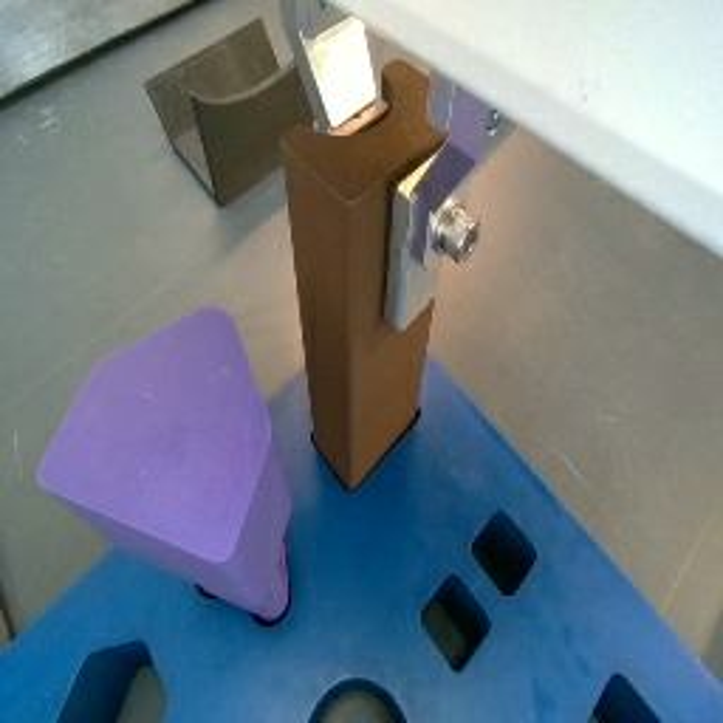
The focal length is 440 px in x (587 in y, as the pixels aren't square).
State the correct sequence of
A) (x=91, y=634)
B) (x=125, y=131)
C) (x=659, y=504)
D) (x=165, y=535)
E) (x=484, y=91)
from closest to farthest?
(x=484, y=91) < (x=165, y=535) < (x=91, y=634) < (x=659, y=504) < (x=125, y=131)

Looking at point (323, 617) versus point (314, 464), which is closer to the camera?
point (323, 617)

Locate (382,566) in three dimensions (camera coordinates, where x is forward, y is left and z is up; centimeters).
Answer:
(19.7, -1.3, -6.8)

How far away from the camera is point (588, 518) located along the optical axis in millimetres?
255

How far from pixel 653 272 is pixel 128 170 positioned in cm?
43.1

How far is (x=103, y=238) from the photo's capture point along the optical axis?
0.348m

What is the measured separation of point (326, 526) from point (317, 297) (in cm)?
9.5

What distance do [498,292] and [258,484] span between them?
0.257m

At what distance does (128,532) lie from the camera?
11.1 centimetres

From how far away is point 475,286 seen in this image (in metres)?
0.326

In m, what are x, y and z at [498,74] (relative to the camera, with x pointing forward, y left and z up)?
(0.071, -0.024, 0.035)

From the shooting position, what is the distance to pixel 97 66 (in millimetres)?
446

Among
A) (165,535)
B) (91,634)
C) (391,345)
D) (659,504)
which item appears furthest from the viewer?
(659,504)

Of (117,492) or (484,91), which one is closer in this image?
(484,91)

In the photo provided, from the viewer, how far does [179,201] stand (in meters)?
0.365

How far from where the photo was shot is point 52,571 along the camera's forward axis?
245mm

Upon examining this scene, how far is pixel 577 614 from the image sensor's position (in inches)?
7.34

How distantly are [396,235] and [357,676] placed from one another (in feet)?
0.442

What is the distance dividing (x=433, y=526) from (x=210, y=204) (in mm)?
270

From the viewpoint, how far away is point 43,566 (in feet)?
0.808

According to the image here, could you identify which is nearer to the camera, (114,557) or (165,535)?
(165,535)

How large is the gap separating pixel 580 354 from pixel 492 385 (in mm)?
66

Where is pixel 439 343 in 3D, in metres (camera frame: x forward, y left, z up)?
(0.306, -0.059, 0.011)
